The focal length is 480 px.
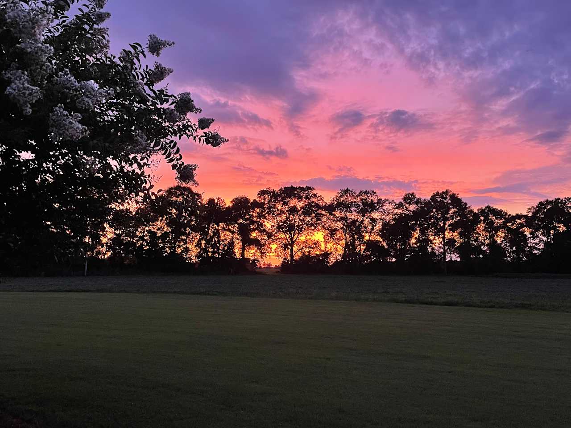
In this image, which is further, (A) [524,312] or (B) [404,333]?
(A) [524,312]

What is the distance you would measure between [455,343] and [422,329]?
9.80ft

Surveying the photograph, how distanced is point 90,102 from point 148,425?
469cm

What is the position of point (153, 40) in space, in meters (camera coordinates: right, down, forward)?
(-1.73, -2.27, 6.34)

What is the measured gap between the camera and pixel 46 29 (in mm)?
4965

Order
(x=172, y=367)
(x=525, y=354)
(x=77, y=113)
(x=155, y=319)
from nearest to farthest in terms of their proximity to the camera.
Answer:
(x=77, y=113) < (x=172, y=367) < (x=525, y=354) < (x=155, y=319)

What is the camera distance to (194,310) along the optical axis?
77.4ft

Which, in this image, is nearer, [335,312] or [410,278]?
[335,312]

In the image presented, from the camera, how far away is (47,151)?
5.37m

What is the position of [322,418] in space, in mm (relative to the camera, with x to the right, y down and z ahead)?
(540, 3000, 7109)

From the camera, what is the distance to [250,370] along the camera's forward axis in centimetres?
1009

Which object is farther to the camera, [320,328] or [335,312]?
[335,312]

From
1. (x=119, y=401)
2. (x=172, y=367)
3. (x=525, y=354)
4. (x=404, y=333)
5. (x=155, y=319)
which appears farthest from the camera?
(x=155, y=319)

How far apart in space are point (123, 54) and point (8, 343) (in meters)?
10.6

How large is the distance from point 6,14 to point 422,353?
36.6 ft

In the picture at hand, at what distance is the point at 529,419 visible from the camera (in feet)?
23.3

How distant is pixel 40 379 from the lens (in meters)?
9.40

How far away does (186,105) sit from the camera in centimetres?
625

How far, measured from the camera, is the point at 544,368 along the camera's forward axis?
10.6m

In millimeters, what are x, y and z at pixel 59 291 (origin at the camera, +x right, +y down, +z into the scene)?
(-20713, 7081, 44344)

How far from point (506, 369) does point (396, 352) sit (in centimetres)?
270

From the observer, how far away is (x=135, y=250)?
7543 millimetres

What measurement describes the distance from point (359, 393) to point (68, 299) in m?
28.2
